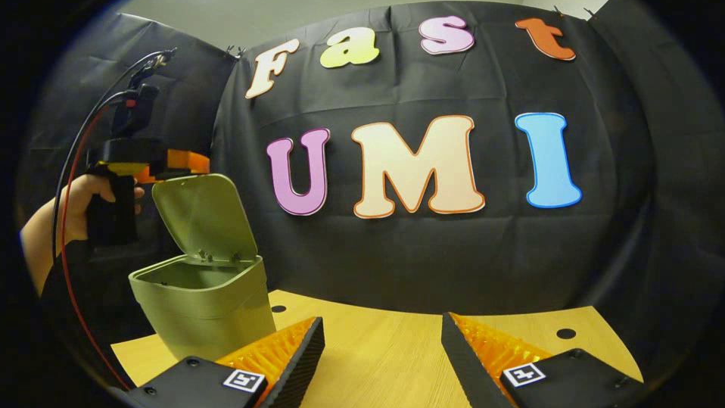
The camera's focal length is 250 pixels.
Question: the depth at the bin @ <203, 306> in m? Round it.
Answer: 0.24m

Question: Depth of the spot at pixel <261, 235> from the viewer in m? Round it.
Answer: 0.88m

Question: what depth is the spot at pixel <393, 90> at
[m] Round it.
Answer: 0.69m

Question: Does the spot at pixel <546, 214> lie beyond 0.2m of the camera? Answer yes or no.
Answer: Yes

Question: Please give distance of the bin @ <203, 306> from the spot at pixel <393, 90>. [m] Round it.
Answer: 0.78m

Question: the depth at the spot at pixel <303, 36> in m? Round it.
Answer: 0.84m

